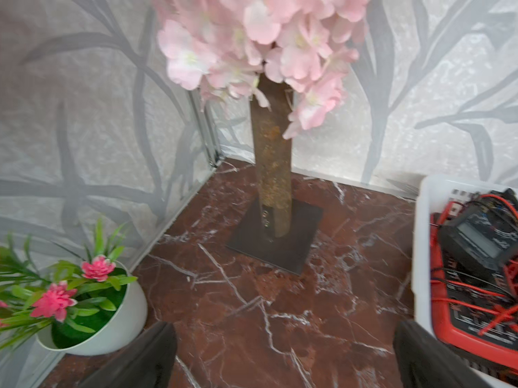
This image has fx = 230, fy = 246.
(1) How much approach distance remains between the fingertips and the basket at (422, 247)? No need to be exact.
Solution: 16cm
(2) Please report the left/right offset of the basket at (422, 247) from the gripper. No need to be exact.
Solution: right: 17cm
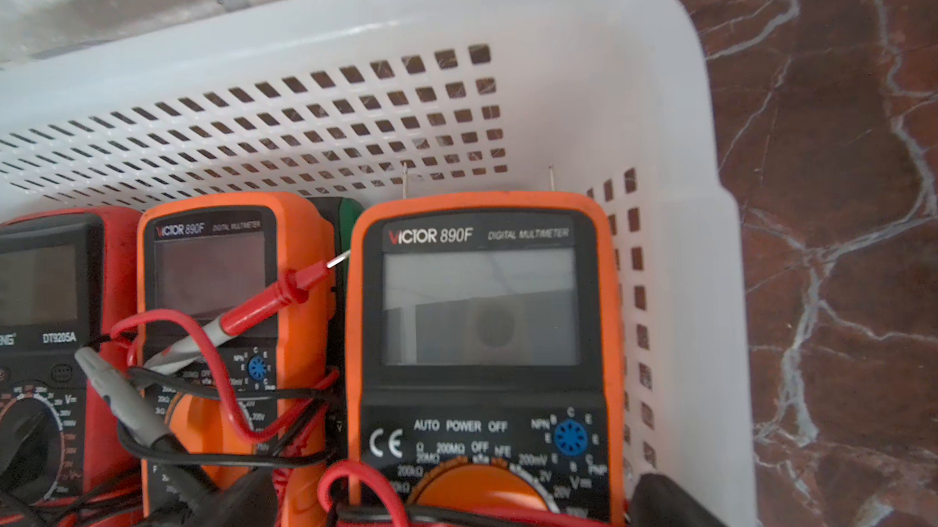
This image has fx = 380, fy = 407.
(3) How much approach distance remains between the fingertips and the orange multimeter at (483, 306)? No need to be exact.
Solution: 3cm
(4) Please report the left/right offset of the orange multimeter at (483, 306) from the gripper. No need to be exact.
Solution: right: 1cm
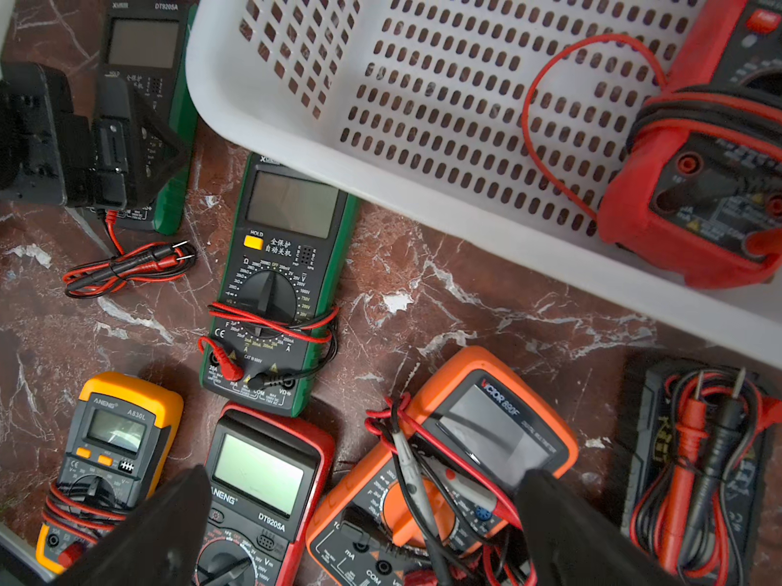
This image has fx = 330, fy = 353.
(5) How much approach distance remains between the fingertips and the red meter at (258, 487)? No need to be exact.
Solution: 9cm
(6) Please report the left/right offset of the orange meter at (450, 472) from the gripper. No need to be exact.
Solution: right: 5cm
